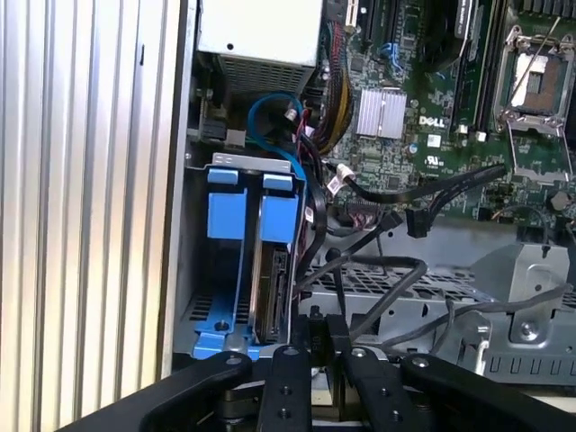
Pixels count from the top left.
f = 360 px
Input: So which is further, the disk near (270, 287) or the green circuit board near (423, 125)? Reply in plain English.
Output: I'd go with the green circuit board.
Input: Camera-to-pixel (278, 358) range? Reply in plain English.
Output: Depth: 11.2 cm.
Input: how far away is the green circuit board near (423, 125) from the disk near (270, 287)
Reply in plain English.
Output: I'd say 23.4 cm.
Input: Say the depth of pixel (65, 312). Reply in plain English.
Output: It's roughly 35.1 cm from the lens.
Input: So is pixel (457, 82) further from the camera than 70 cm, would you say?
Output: nope
